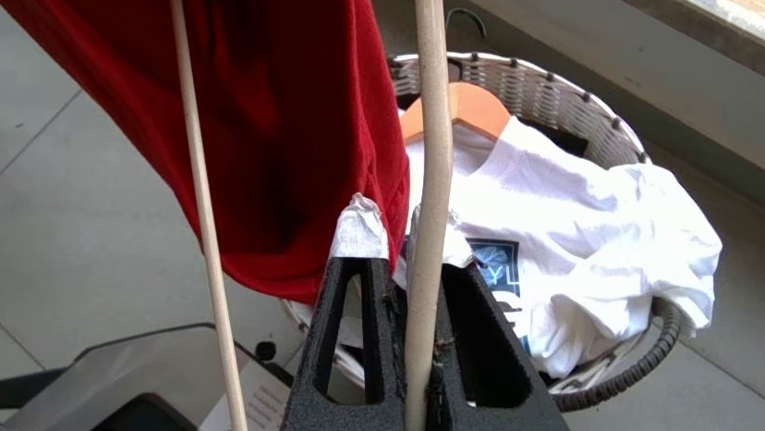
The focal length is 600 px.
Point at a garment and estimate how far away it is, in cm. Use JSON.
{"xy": [590, 238], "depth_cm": 51.8}
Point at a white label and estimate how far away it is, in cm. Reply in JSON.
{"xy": [266, 392], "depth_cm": 61.7}
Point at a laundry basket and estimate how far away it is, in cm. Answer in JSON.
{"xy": [538, 94], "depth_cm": 60.7}
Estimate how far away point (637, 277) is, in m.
0.48
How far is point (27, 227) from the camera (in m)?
1.00
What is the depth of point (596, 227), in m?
0.52
